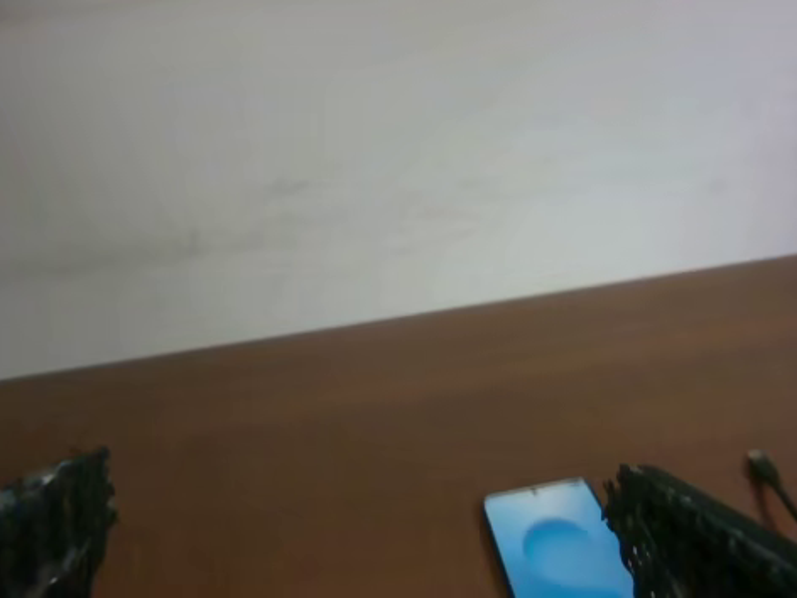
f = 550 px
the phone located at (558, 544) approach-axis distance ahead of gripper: 6.4 in
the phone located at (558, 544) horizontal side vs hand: Right
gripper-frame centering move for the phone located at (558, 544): Right 4.5 in, down 8.3 in
